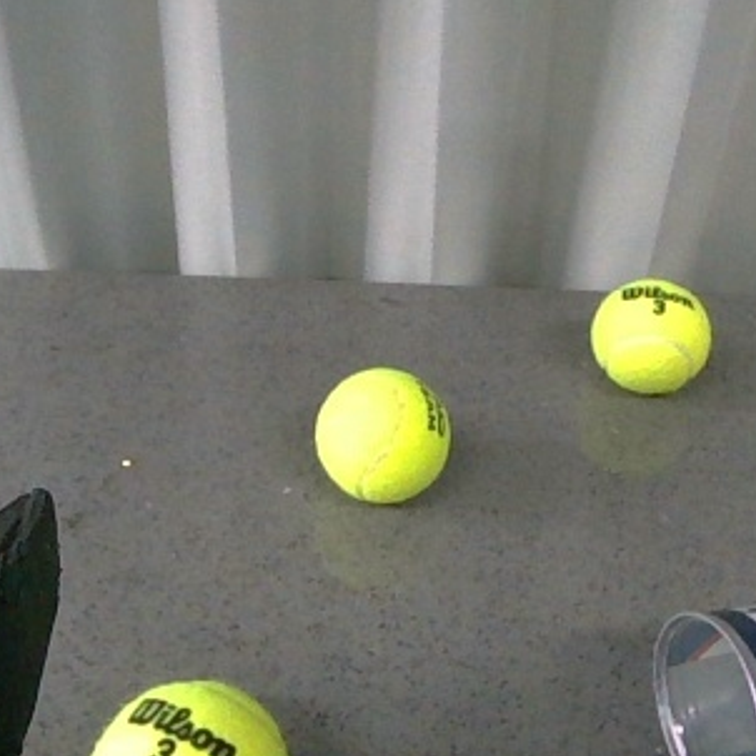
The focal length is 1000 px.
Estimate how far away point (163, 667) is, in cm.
41.5
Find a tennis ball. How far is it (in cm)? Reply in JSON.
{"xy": [381, 436], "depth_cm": 47.5}
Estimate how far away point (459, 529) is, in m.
0.50
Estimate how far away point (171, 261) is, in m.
0.71
